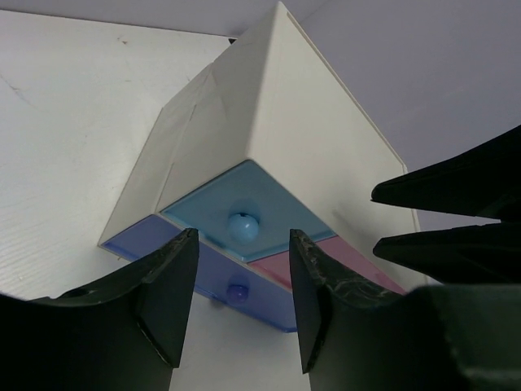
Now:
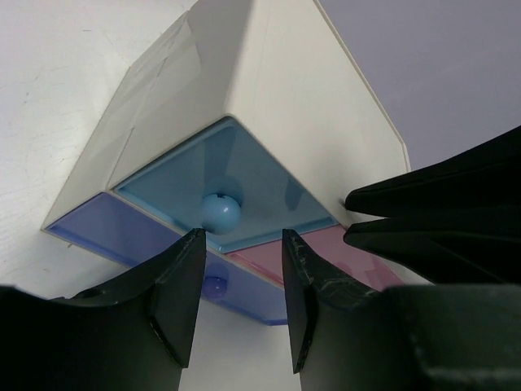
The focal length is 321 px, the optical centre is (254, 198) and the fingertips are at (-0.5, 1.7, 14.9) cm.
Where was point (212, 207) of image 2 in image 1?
[236, 224]
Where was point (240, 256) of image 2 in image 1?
[259, 265]
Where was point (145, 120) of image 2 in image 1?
[182, 157]
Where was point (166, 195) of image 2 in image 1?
[200, 215]
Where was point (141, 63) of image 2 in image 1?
[173, 105]
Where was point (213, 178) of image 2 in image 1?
[237, 202]
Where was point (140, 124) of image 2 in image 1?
[178, 161]
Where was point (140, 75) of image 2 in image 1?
[173, 117]
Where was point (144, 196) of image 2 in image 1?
[184, 217]
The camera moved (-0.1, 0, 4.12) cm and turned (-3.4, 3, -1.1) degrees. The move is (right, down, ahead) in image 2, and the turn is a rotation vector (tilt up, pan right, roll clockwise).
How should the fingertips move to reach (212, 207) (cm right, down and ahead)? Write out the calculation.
In image 1: (236, 224)
Lens distortion: small
Without the rotation = (236, 224) rotated by (3.4, -3, 1.1) degrees = (219, 204)
Disparity in x = 219 - 212 = 7 px, too small to triangulate
Depth: about 13.8 cm
Right of the camera = (x - centre x) * depth / focal length = (212 - 254) * 13.8 / 321 = -1.8 cm
Down from the camera = (y - centre y) * depth / focal length = (207 - 198) * 13.8 / 321 = 0.4 cm
From the fingertips = (right, down, depth) - fingertips = (-1.8, 0.4, 13.8) - (-0.5, 1.7, 14.9) = (-1.3, -1.3, -1.1) cm
Would closing now pinch that exact spot? maybe
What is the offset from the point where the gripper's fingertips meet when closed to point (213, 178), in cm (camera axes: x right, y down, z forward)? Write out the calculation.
In image 1: (237, 202)
Lens distortion: small
Without the rotation = (237, 202) rotated by (3.4, -3, 1.1) degrees = (220, 182)
Disparity in x = 220 - 213 = 7 px, too small to triangulate
Depth: about 13.3 cm
Right of the camera = (x - centre x) * depth / focal length = (213 - 254) * 13.3 / 321 = -1.7 cm
Down from the camera = (y - centre y) * depth / focal length = (178 - 198) * 13.3 / 321 = -0.8 cm
From the fingertips = (right, down, depth) - fingertips = (-1.7, -0.8, 13.3) - (-0.5, 1.7, 14.9) = (-1.2, -2.5, -1.6) cm
Would closing now pinch that exact spot? no
